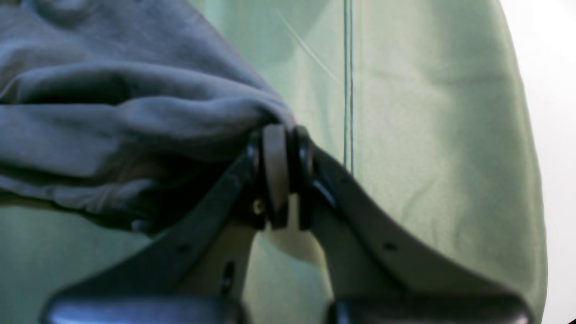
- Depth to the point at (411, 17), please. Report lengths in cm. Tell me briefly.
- Approximately 25.1 centimetres.
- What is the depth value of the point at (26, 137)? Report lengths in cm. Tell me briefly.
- The camera is 15.5 centimetres from the point at (26, 137).
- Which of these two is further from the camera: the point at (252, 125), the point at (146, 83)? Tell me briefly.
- It would be the point at (146, 83).
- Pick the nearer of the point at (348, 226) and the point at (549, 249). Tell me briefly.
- Pretty sure it's the point at (348, 226).
